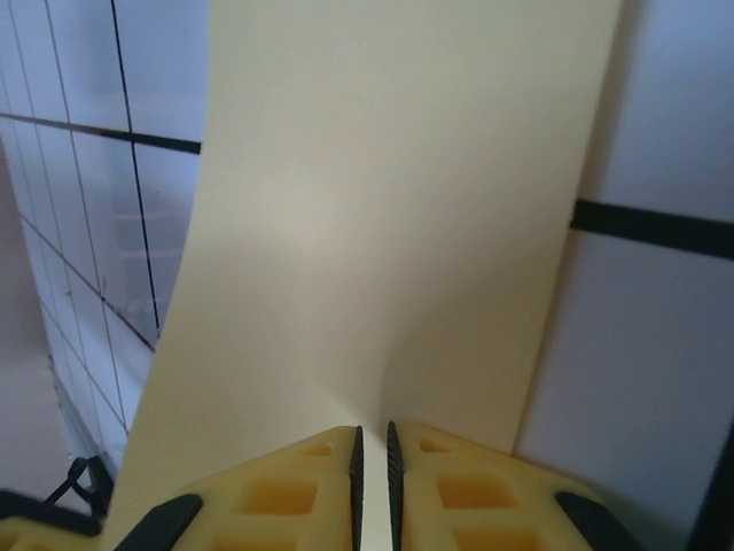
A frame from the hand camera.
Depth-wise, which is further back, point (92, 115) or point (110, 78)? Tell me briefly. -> It's point (92, 115).
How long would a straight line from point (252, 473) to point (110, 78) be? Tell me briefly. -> Estimated: 18.1 cm.
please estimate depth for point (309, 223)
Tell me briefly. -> Its depth is about 10.1 cm.
